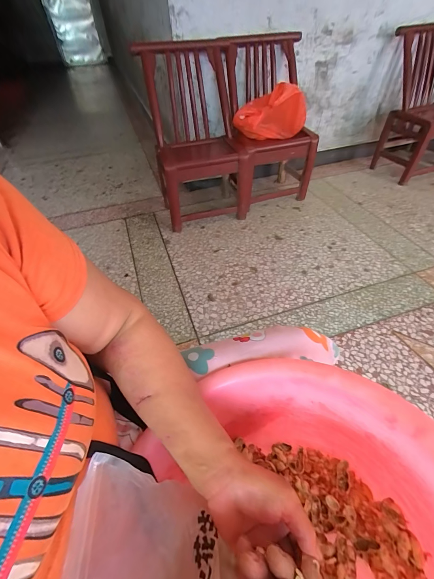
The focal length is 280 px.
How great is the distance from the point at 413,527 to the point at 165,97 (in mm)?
1829

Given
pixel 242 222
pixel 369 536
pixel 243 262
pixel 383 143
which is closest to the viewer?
pixel 369 536

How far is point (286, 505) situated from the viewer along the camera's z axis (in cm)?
25.9

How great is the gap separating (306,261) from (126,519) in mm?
1125

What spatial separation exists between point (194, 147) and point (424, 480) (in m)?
1.338

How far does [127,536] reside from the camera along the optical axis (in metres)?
0.234

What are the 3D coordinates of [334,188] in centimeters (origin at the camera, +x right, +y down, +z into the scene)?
(74.7, -63.9, 174.8)

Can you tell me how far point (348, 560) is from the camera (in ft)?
0.933

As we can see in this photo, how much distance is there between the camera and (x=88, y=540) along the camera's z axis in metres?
0.227

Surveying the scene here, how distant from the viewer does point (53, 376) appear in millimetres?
221

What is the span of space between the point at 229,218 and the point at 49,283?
1.306 meters

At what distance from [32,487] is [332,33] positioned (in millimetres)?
2669

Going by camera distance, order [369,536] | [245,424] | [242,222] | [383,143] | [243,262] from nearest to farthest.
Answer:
[369,536], [245,424], [243,262], [242,222], [383,143]

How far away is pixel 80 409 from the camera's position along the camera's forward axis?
0.802 feet

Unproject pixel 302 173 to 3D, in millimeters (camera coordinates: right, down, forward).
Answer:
(504, -685, 1631)

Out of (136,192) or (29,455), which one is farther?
(136,192)

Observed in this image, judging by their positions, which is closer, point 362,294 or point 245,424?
point 245,424

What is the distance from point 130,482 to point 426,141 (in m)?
2.409

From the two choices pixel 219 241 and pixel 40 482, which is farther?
pixel 219 241

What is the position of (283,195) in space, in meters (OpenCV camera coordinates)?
(0.392, -0.551, 1.609)

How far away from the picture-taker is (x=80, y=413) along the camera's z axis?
244 millimetres

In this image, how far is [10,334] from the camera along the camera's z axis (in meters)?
0.195

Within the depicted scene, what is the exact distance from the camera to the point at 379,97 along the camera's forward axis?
2.162 m
